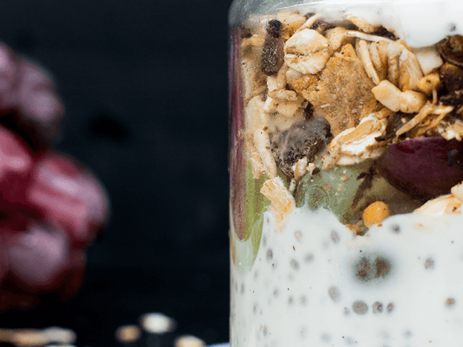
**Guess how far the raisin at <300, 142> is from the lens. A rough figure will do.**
In camera coordinates, the raisin at <300, 142> has a depth of 0.22 metres.

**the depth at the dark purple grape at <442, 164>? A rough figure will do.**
In this image, the depth of the dark purple grape at <442, 164> is roughly 0.21 metres.

